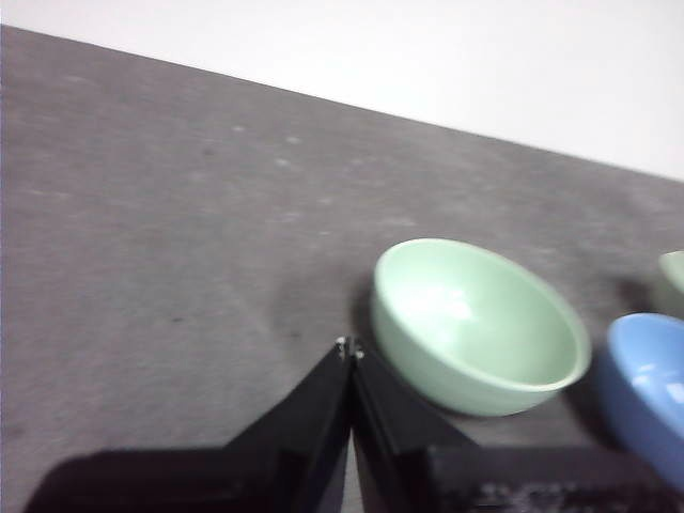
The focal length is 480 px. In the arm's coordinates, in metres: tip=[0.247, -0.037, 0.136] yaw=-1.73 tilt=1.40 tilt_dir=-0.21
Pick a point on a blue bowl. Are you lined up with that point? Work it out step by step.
Blue bowl: at (642, 362)
Going straight down, the gripper lands: below the picture
Offset right in the picture ~ 0.254 m
Offset up in the picture ~ 0.171 m
Picture right, in the arm's axes = (cos(yaw), sin(yaw)) = (cos(-1.73), sin(-1.73)) = (-0.159, -0.987)
Picture up, in the arm's axes = (-sin(yaw), cos(yaw)) = (0.987, -0.159)
Move = offset right * picture right + offset up * picture up = 0.254 * (-0.159, -0.987) + 0.171 * (0.987, -0.159) = (0.128, -0.278) m
New position = tip + move = (0.247, -0.037) + (0.128, -0.278) = (0.375, -0.315) m
Length of the move = sqrt(0.128**2 + (-0.278)**2) = 0.306 m
Lined up (within 0.02 m)? 0.306 >= 0.02, so no
